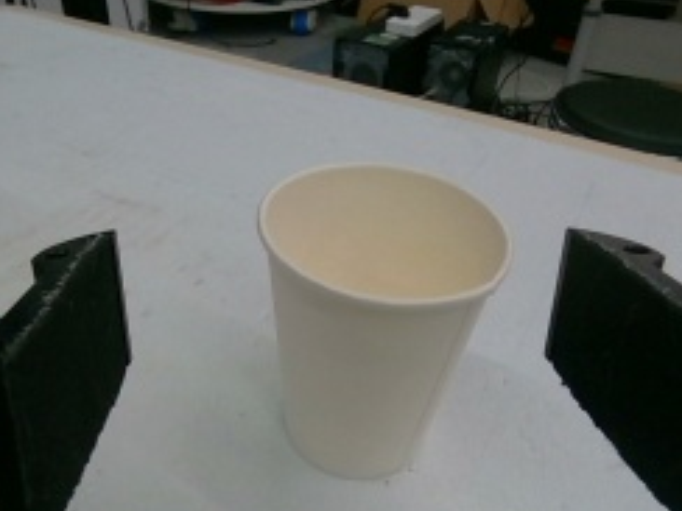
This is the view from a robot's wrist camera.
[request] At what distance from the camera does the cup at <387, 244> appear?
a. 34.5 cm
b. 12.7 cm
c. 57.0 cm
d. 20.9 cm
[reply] d.
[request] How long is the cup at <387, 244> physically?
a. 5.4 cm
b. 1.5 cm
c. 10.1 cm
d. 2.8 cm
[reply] c.
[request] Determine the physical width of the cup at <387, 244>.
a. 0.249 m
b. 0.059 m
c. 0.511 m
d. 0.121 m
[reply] b.
